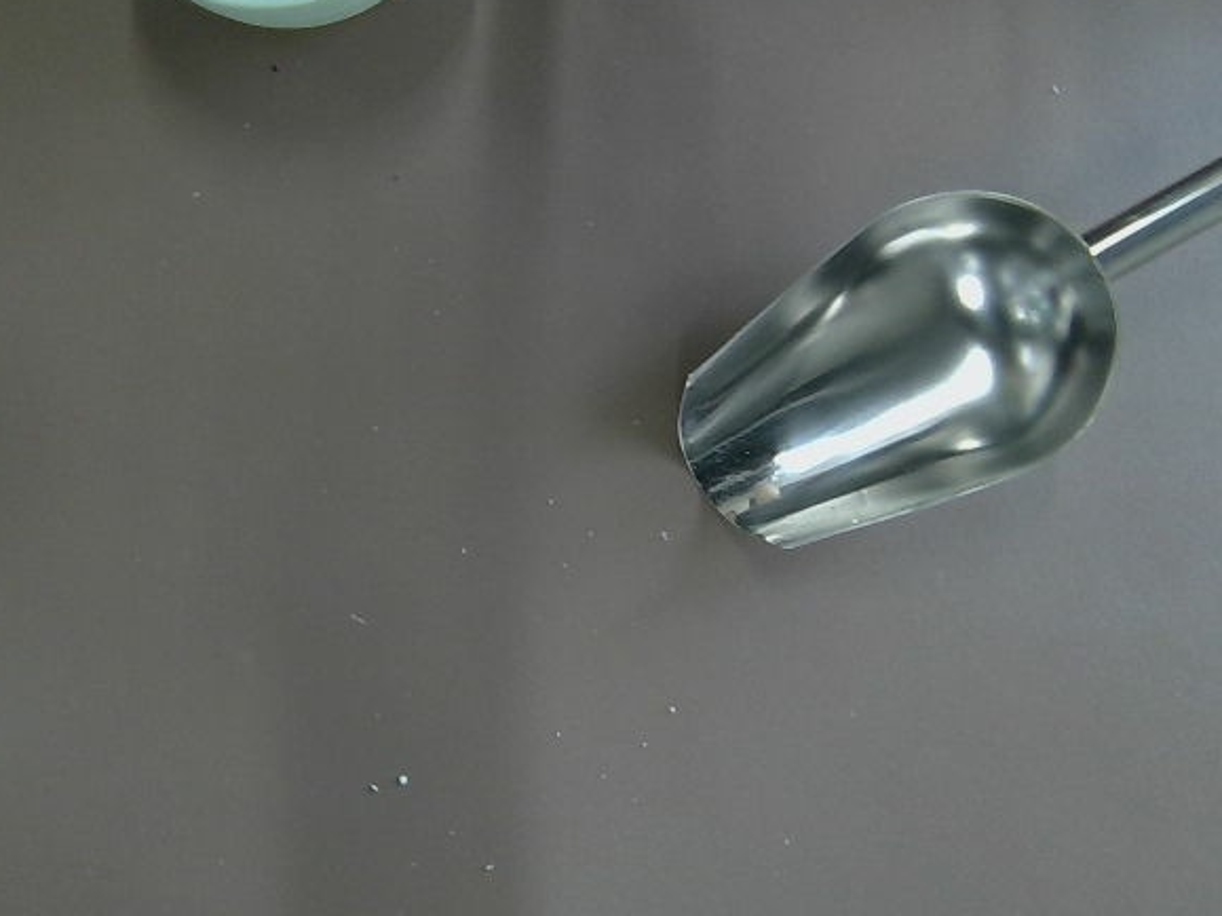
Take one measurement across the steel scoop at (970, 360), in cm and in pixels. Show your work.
Actual size ≈ 9.7 cm
Edges: (915, 202), (1010, 475)
Apparent size = √((1010 - 915)² + (475 - 202)²) = 289 px
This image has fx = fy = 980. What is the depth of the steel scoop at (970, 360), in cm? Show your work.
Depth = focal length · actual size / apparent size = 980 · 9.7 / 289 = 32.9 cm
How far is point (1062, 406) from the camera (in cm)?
32.3
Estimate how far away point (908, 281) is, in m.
0.329
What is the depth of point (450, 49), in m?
0.377
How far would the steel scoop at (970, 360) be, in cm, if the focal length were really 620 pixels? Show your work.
Depth = focal length · actual size / apparent size = 620 · 9.7 / 289 = 20.8 cm
